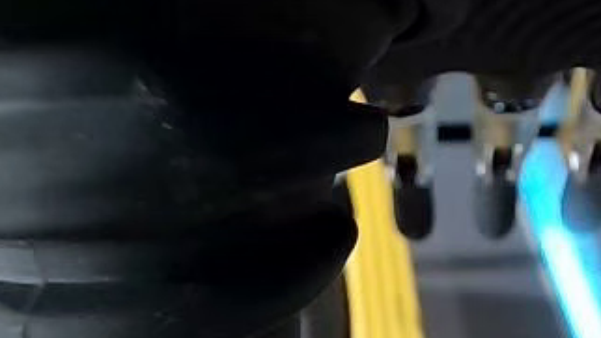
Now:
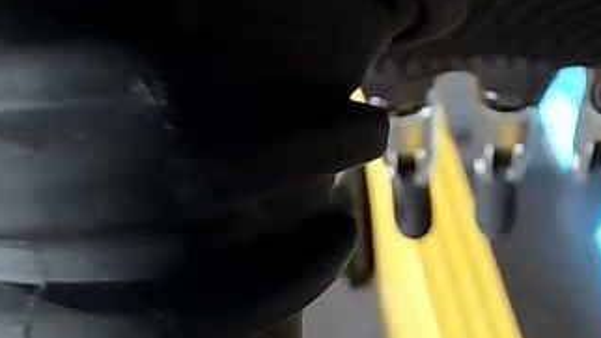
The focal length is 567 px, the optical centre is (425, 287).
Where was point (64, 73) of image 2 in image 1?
on the gripper
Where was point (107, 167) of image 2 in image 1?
on the gripper
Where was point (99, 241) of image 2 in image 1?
on the gripper
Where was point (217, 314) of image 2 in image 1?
on the gripper
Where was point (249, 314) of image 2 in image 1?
on the gripper
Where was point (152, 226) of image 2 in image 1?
on the gripper
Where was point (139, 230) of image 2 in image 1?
on the gripper
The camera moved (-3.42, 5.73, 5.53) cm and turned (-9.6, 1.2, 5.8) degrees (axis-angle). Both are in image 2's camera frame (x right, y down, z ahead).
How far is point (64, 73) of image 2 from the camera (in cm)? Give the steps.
Match in image 1: it moves with the camera, so can't triangulate
Depth ≈ 4.6 cm
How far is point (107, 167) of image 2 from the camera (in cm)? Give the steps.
Match in image 1: it moves with the camera, so can't triangulate
Depth ≈ 5.0 cm
